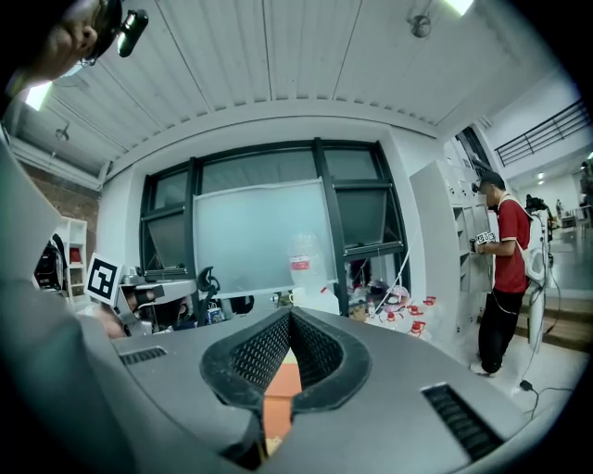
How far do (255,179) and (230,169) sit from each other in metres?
0.38

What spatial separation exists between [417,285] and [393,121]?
212.2 centimetres

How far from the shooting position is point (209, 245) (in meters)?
1.45

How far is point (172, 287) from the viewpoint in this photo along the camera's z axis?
16.7 cm

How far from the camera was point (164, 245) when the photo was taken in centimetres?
148.9

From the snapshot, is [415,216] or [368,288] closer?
[415,216]

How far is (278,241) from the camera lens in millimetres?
1504

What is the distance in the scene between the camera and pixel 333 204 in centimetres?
146.8

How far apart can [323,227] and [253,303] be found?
123.5cm

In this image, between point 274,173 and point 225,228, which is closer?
point 225,228

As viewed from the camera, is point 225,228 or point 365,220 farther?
point 365,220

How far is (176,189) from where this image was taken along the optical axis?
5.158ft

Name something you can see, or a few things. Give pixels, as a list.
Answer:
- orange box (279,408)

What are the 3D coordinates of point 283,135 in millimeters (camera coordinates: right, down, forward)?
(-146, -1232, 1459)

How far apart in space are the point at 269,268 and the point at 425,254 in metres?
1.72

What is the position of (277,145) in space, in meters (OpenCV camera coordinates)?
(-0.224, -1.167, 1.574)

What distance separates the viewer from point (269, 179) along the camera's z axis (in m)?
1.64

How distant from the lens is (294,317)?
100 mm
